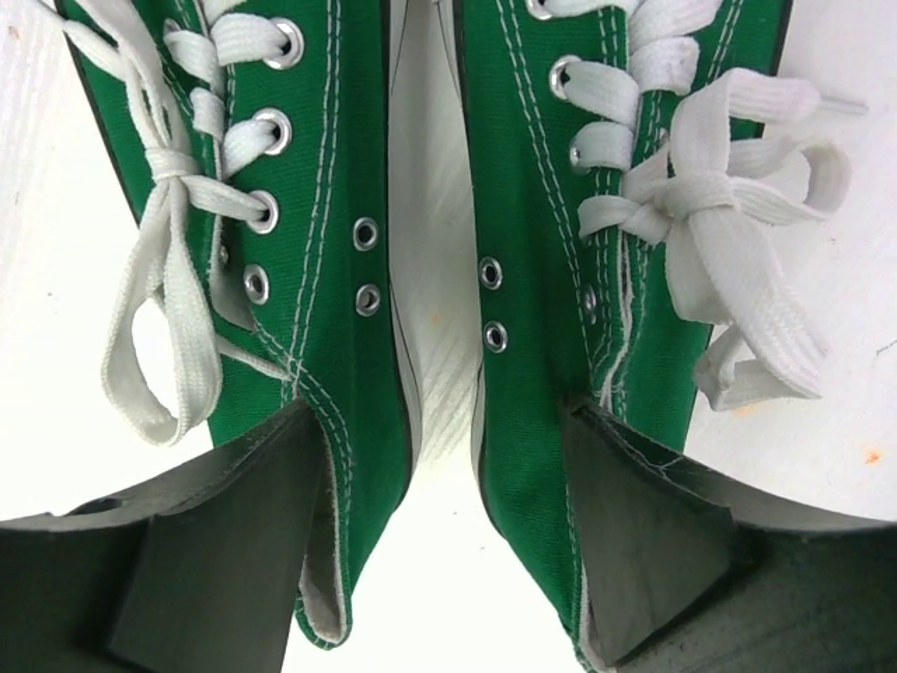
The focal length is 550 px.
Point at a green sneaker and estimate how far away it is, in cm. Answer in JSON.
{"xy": [241, 108], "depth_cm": 11.6}
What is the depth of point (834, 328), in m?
0.18
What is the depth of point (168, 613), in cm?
6.6
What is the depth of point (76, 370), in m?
0.20
